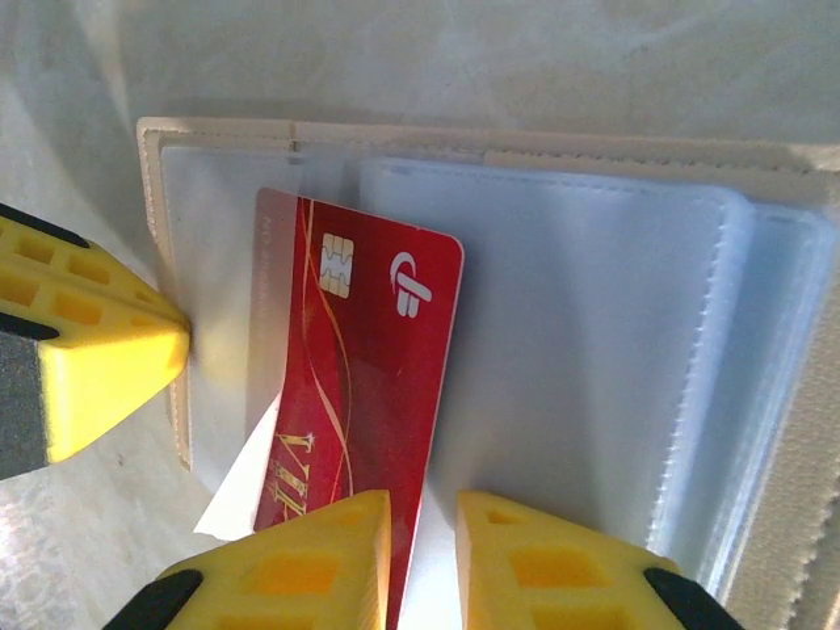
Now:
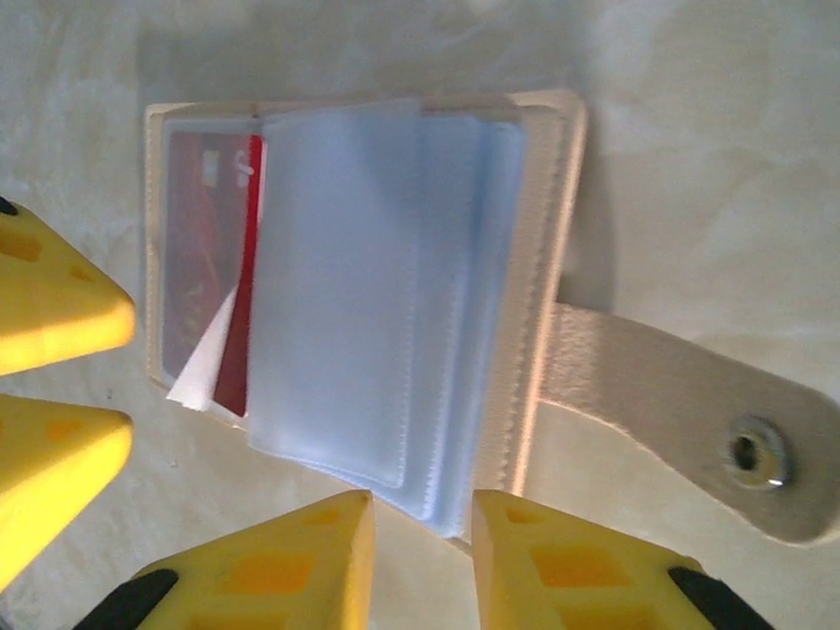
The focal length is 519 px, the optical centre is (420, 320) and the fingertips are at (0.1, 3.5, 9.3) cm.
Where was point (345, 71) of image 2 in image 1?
[440, 78]
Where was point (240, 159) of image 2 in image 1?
[281, 210]
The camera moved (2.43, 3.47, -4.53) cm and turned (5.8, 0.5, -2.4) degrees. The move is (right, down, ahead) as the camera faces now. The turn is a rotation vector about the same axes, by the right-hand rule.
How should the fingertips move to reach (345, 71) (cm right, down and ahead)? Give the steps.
Match in image 1: (440, 78)
Lens distortion: small
Without the rotation = (440, 78) rotated by (-5.8, -0.5, 2.4) degrees = (443, 140)
Disparity in x = 443 - 345 = 98 px
Pixels from centre = 443 - 420 = 23 px
Depth = (focal length · move right - pixels from centre · move ahead) / disparity = (519 · 2.43 - 23 · (-4.53)) / 98 = (1261.17 - (-104.19)) / 98 = 1365.36 / 98 = 13.9 cm
Right of the camera = (x - centre x) · depth / focal length = (345 - 420) · 13.9 / 519 = -2.0 cm
Down from the camera = (y - centre y) · depth / focal length = (71 - 320) · 13.9 / 519 = -6.7 cm
Offset = (right, down, depth) - fingertips = (-2.0, -6.7, 13.9) - (0.1, 3.5, 9.3) = (-2.1, -10.2, 4.6) cm
Between the fingers? no
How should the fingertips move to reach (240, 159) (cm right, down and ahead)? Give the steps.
Match in image 1: (281, 210)
Lens distortion: small
Without the rotation = (281, 210) rotated by (-5.8, -0.5, 2.4) degrees = (282, 258)
Disparity in y = 258 - 159 = 99 px
Pixels from centre = 258 - 320 = -62 px
Depth = (focal length · move down - pixels from centre · move ahead) / disparity = (519 · 3.47 - (-62) · (-4.53)) / 99 = (1800.93 - 280.86) / 99 = 1520.07 / 99 = 15.4 cm
Right of the camera = (x - centre x) · depth / focal length = (240 - 420) · 15.4 / 519 = -5.3 cm
Down from the camera = (y - centre y) · depth / focal length = (159 - 320) · 15.4 / 519 = -4.8 cm
Offset = (right, down, depth) - fingertips = (-5.3, -4.8, 15.4) - (0.1, 3.5, 9.3) = (-5.4, -8.3, 6.1) cm
Between the fingers? no
